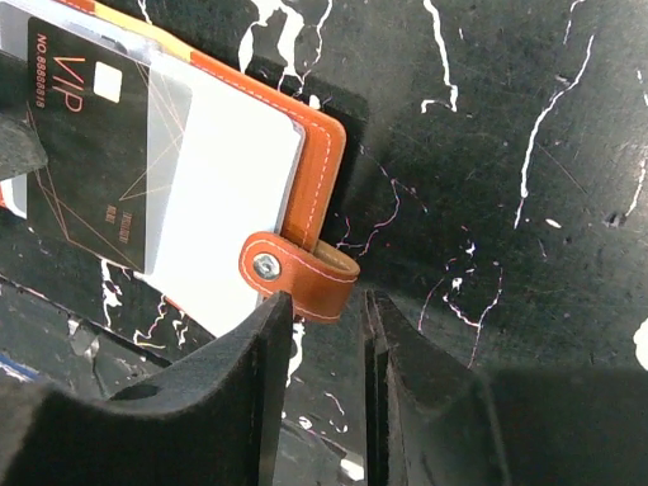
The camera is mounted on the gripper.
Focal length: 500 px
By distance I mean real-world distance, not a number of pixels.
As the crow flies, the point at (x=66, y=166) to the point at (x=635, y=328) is 0.201 metres.
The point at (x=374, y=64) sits 0.141 metres from the camera.
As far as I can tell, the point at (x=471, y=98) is 0.134 metres from the camera.
